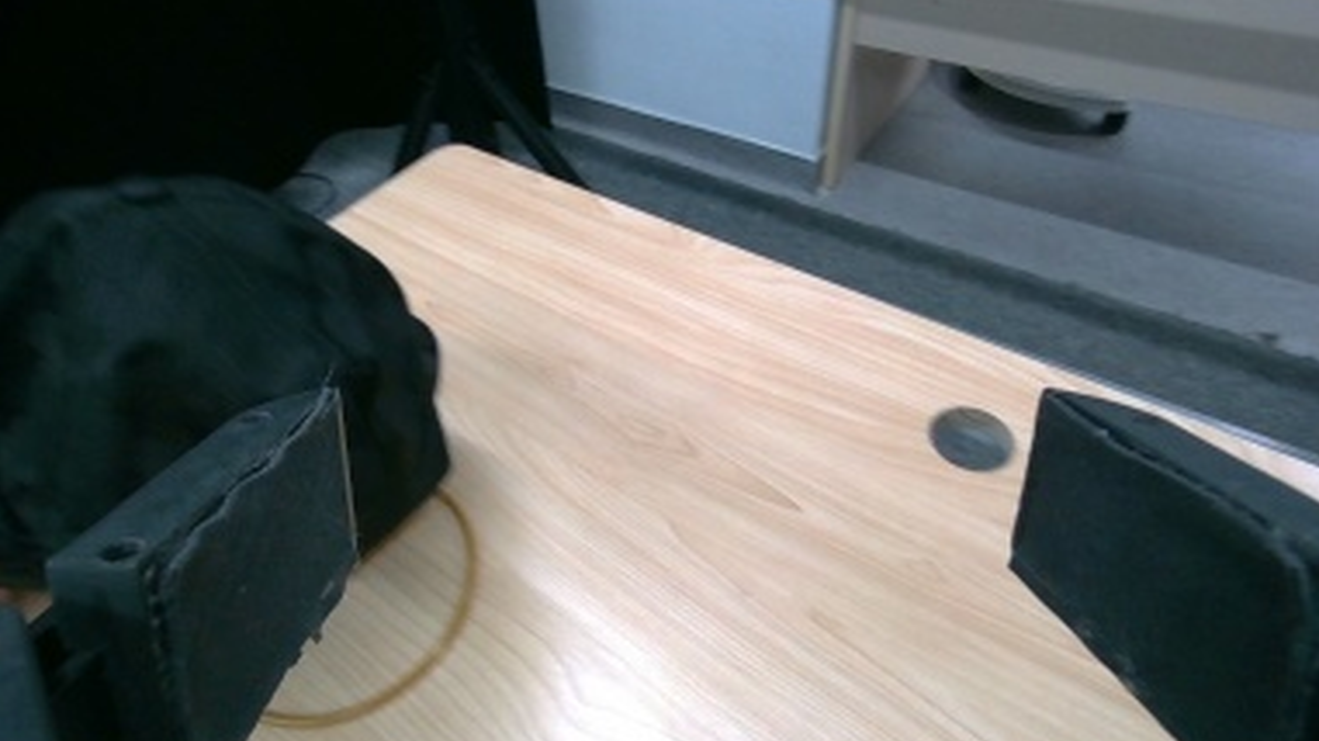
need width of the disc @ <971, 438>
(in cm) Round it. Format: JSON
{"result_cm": 5}
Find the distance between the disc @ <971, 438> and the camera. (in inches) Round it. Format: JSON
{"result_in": 18}
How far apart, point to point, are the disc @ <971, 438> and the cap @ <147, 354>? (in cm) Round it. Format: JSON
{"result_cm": 43}
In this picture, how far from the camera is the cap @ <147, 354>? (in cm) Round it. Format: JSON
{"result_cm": 23}
